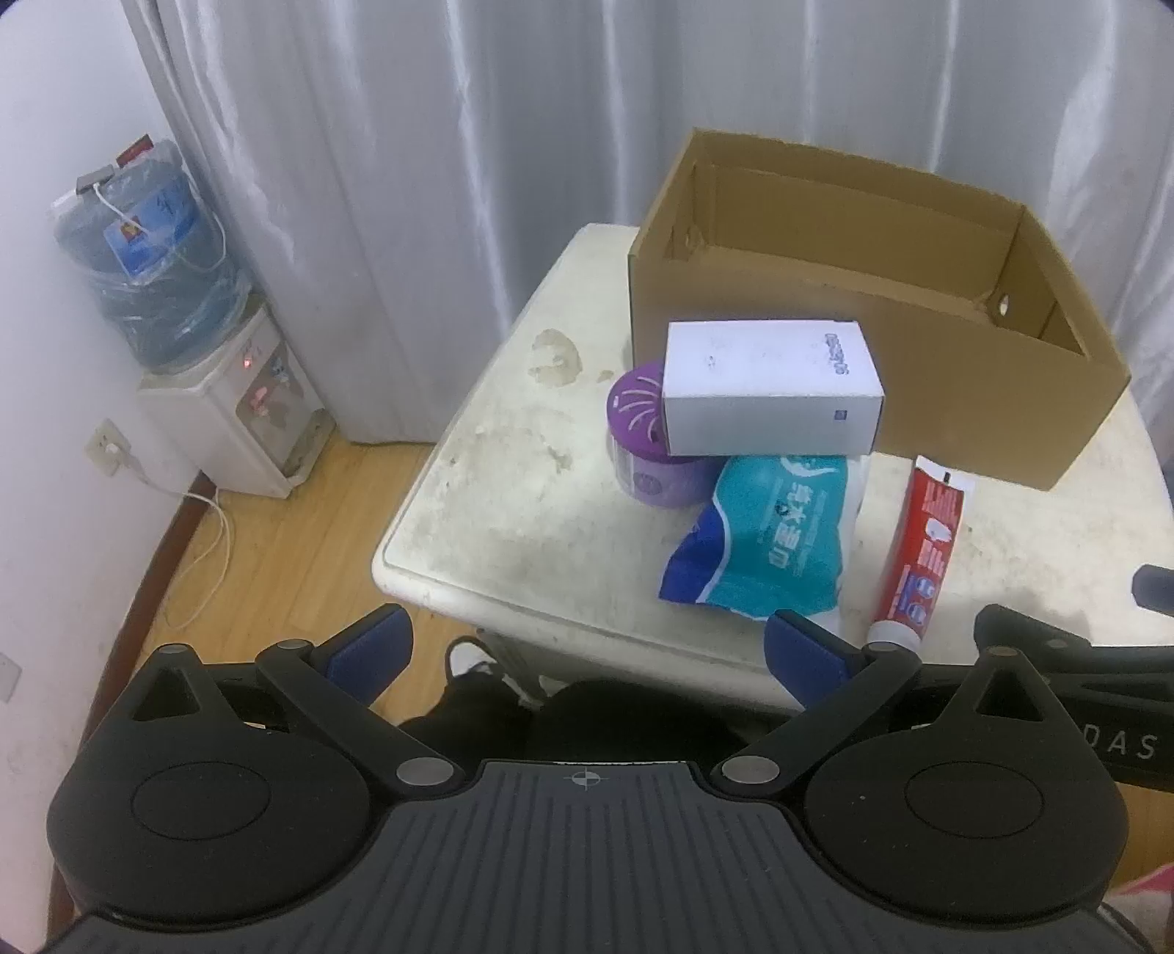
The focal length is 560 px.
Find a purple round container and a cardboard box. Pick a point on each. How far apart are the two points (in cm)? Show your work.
Purple round container: pixel (658, 478), depth ≈ 27.0 cm
Cardboard box: pixel (743, 385), depth ≈ 21.5 cm
Difference in the image plane ≈ 4.7 cm
Depth difference = 27.0 - 21.5 = 5.5 cm
Straight-line distance = √(difference in the image plane² + depth difference²) = √(4.7² + 5.5²) = 7.2 cm
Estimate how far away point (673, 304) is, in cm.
26.2
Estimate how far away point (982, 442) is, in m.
0.257
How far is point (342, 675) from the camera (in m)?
0.096
